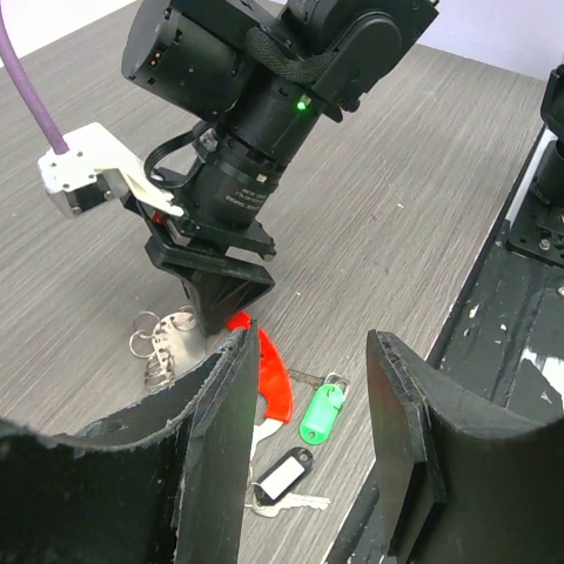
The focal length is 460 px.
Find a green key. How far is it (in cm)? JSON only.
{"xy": [320, 417], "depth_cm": 34.8}
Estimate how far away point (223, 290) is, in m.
0.347
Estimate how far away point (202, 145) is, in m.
0.294
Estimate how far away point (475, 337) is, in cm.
39.8
